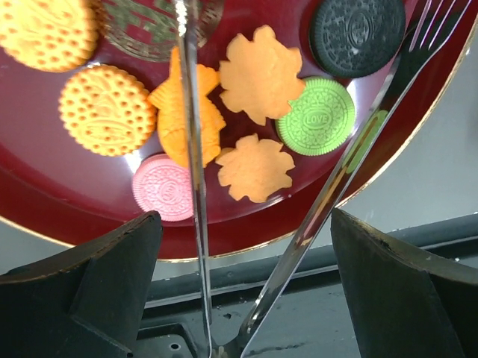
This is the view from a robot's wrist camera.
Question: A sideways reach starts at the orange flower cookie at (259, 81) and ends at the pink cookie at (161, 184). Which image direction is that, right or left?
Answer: Left.

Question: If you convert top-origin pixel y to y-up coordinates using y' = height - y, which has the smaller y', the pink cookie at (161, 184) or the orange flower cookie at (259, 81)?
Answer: The pink cookie.

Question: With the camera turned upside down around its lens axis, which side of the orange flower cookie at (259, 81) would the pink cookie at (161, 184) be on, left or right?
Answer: Right.

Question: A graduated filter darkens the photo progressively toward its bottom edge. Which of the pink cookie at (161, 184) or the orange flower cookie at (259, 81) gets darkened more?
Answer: The pink cookie.

